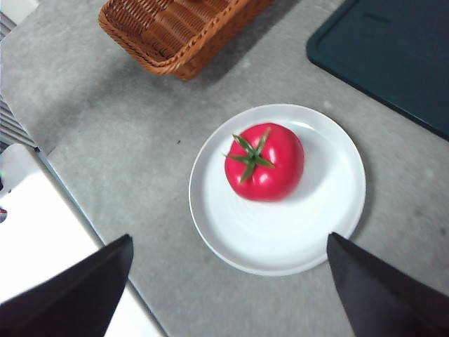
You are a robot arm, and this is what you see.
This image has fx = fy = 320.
Suppose the robot wants the plate seen at <323, 225> to leave its view as fast as possible. Should it rotate the camera left or right? left
With x increasing rightward, is the step dx from the plate seen at <323, 225> to the image centre positive? no
